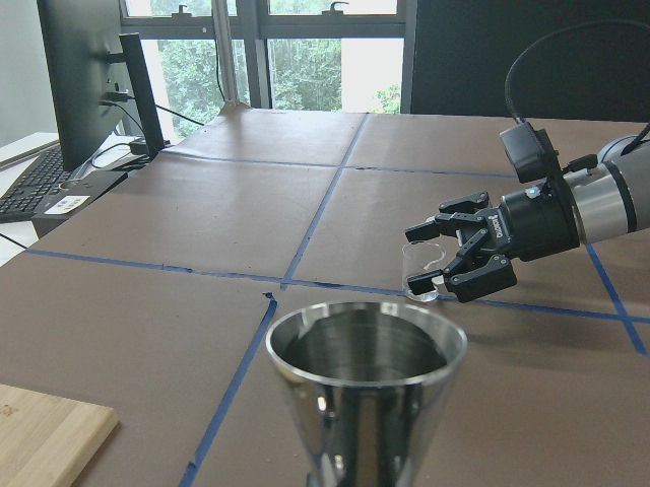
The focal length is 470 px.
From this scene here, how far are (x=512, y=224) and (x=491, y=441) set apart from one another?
8.23 inches

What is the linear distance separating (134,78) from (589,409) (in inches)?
40.27

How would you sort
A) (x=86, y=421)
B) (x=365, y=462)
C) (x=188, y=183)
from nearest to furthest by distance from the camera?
(x=365, y=462)
(x=86, y=421)
(x=188, y=183)

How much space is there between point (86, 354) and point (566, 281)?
570 mm

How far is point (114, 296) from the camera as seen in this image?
1.938 ft

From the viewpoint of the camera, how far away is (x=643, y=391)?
0.442 meters

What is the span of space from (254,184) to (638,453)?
69.5cm

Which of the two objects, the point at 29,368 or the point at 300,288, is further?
the point at 300,288

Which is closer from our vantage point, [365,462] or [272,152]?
[365,462]

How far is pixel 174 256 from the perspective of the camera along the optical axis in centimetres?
67.1

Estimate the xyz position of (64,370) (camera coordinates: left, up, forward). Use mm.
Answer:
(268, -128, 483)

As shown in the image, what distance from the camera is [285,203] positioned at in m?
0.809

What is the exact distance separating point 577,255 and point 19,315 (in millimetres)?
720

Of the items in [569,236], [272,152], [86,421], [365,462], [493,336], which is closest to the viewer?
[365,462]

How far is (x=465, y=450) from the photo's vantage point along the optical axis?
0.394 metres

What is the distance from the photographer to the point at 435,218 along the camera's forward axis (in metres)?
0.575

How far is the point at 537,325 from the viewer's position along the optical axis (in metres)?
0.526

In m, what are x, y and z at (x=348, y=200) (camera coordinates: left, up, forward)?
(-0.040, 0.079, 0.815)

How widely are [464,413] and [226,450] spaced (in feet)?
0.695

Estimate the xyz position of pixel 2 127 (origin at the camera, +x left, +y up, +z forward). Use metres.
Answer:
(1.390, 0.512, 2.021)

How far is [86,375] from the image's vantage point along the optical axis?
47.7 cm

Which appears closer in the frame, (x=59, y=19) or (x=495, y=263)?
(x=495, y=263)

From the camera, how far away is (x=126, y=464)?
1.280 feet
